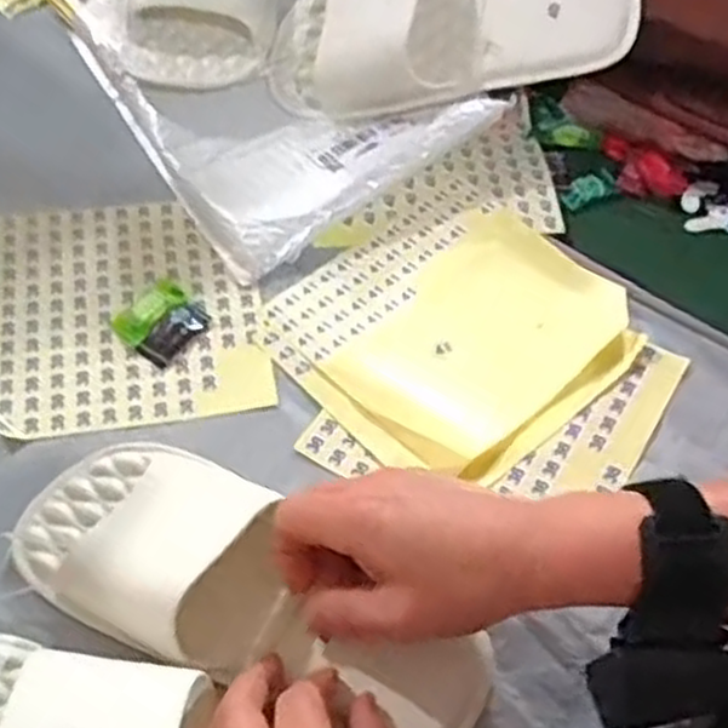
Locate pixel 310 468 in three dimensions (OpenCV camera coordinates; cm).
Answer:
(-2.8, 5.5, 48.7)

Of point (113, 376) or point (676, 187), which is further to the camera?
point (676, 187)

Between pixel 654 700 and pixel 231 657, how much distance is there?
18.3 cm

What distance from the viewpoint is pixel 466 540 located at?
374 mm

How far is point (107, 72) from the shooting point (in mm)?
658

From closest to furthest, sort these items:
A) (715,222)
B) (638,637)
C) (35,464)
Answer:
(638,637)
(35,464)
(715,222)

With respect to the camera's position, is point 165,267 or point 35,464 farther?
point 165,267

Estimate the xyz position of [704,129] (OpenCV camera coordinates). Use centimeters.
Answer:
(20.6, -14.2, 58.6)

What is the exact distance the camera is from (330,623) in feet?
1.323

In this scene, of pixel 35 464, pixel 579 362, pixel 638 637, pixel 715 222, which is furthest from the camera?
pixel 715 222

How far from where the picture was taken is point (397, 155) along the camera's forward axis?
1.936 ft

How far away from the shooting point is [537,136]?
2.124 ft

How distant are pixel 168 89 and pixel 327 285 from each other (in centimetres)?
18.0

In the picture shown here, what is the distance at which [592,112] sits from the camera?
0.650 metres

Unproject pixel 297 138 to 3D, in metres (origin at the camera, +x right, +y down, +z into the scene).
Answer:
(-0.045, -0.149, 0.620)

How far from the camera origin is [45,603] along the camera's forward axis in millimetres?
431

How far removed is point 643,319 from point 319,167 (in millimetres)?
218

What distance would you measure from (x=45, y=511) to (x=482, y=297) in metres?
0.278

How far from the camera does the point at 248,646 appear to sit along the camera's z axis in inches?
16.47

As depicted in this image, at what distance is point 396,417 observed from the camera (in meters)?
0.503

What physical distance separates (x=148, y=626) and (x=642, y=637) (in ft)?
0.684

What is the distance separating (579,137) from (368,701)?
410mm

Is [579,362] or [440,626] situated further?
[579,362]
